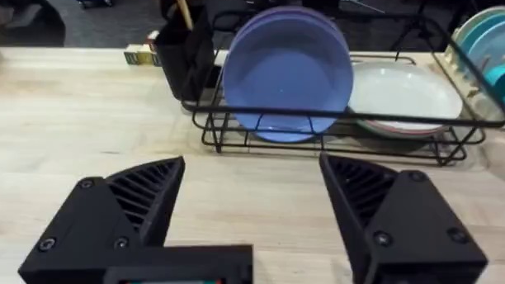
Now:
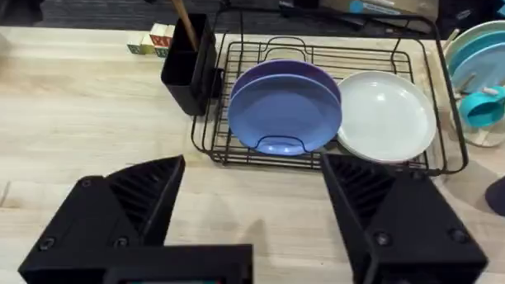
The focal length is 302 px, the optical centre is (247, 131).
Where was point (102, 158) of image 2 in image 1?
[74, 147]
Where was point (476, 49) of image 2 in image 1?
[483, 30]
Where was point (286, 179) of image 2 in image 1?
[294, 165]
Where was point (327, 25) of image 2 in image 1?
hidden
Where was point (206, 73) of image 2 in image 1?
[202, 57]
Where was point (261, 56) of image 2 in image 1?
hidden
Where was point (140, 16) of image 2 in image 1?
hidden
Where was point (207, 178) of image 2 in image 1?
[197, 166]
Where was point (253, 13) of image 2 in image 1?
hidden
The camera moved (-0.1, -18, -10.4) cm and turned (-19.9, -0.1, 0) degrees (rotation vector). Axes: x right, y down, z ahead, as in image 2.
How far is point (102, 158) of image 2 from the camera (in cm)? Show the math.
In image 1: (74, 147)
Lens distortion: small
Corrected for the turn = (74, 147) rotated by (19.9, 0.1, 0) degrees = (67, 39)
Shift in y = 39 - 158 = -119 px
Pixels from centre = 39 - 131 = -92 px
Depth = (focal length × move down - pixels from centre × move ahead) / shift = (302 × (-18) - (-92) × (-10.4)) / (-119) = (-5436 - 956.8) / (-119) = -6392.8 / (-119) = 53.7 cm
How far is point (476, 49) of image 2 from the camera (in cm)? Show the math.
In image 1: (483, 30)
Lens distortion: small
Corrected for the turn = (483, 30) rotated by (19.9, 0.1, 0) degrees = (534, -109)
Shift in y = -109 - 49 = -158 px
Pixels from centre = -109 - 131 = -240 px
Depth = (focal length × move down - pixels from centre × move ahead) / shift = (302 × (-18) - (-240) × (-10.4)) / (-158) = (-5436 - 2496) / (-158) = -7932 / (-158) = 50.2 cm
